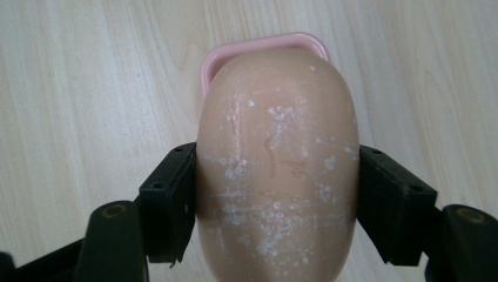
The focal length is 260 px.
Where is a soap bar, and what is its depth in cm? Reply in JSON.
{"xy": [278, 145], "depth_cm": 7.2}
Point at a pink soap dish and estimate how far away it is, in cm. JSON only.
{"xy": [300, 40], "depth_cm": 16.5}
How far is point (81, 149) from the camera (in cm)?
19.4
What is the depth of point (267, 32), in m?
0.198
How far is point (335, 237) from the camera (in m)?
0.075
